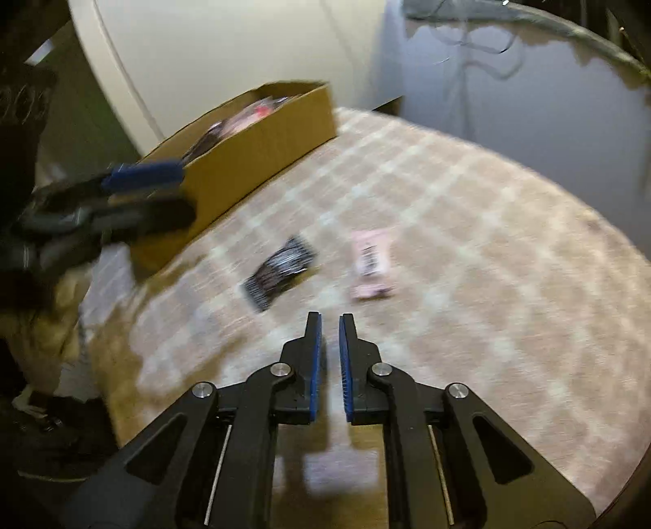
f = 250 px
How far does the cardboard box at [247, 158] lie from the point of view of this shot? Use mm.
Roughly 209 millimetres.
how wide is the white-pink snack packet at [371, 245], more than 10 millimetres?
Yes.
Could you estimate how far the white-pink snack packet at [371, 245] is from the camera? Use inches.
Roughly 6.4 inches.
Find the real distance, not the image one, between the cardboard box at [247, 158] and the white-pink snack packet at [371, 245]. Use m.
Roughly 0.138 metres.
